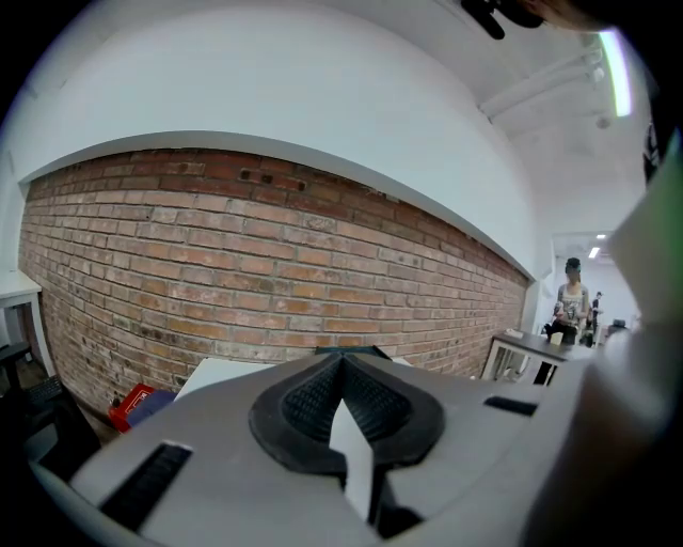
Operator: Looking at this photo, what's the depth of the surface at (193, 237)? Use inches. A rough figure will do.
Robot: Close to 16 inches.
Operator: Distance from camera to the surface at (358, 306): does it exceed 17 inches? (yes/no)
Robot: yes
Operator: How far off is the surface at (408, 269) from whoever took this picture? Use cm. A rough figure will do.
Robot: 69 centimeters or so.
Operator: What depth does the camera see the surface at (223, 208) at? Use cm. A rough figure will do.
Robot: 44 centimeters from the camera.
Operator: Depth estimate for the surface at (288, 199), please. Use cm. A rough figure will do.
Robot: Close to 51 centimeters.
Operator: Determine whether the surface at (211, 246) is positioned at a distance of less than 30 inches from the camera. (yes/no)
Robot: yes
